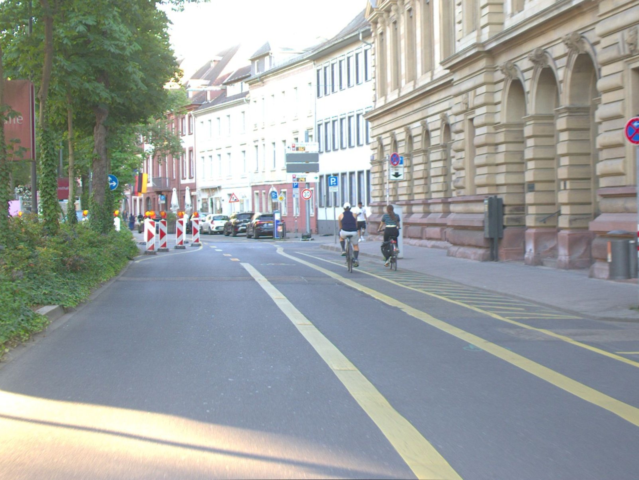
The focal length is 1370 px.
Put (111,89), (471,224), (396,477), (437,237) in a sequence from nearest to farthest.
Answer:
(396,477), (111,89), (471,224), (437,237)

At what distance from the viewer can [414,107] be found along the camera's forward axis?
178ft

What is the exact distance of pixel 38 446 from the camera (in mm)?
8684

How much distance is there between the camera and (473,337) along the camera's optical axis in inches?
637

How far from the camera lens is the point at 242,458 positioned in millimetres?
8466

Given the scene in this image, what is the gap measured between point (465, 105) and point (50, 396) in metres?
35.4

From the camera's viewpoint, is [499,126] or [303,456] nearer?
[303,456]

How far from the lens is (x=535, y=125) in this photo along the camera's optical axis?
117 ft

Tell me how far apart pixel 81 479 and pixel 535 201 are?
94.8 ft

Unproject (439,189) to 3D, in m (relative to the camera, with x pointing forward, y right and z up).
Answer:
(50.31, 4.40, 1.85)

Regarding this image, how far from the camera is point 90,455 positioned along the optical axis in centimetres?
848

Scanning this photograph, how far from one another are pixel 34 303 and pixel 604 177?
57.5ft

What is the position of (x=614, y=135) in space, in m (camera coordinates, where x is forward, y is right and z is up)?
(26.85, 5.78, 2.03)

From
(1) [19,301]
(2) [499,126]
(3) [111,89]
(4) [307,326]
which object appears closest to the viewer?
(1) [19,301]

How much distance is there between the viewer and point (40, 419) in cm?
976

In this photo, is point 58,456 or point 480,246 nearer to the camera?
point 58,456

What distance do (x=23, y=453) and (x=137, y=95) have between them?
28329 mm

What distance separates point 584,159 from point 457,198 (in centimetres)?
1675

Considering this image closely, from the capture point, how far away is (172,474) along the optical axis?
7.86m

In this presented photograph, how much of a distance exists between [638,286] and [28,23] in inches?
565

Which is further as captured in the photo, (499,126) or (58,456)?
(499,126)

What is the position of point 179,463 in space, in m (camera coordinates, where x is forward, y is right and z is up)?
(8.19, -0.84, -1.33)

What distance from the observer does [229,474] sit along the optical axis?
26.0 feet
